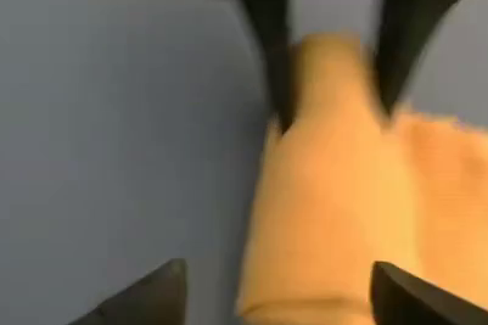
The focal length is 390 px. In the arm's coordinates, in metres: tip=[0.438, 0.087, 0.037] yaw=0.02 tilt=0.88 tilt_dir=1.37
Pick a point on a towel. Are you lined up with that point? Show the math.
Towel: at (363, 202)
Spot straight below the gripper: (260, 293)
Error right in the picture ~ 0.038 m
Error up in the picture ~ 0.034 m
Picture right, in the arm's axes = (cos(yaw), sin(yaw)) = (cos(0.02), sin(0.02)) = (1.000, 0.020)
Picture up, in the arm's axes = (-sin(yaw), cos(yaw)) = (-0.020, 1.000)
Move = error right * picture right + error up * picture up = 0.038 * (1.000, 0.020) + 0.034 * (-0.020, 1.000) = (0.037, 0.035) m
Goal = tip + move = (0.438, 0.087) + (0.037, 0.035) = (0.475, 0.122) m
Distance to move = sqrt(0.037**2 + 0.035**2) = 0.051 m
Lined up (within 0.02 m)? 0.051 >= 0.02, so no
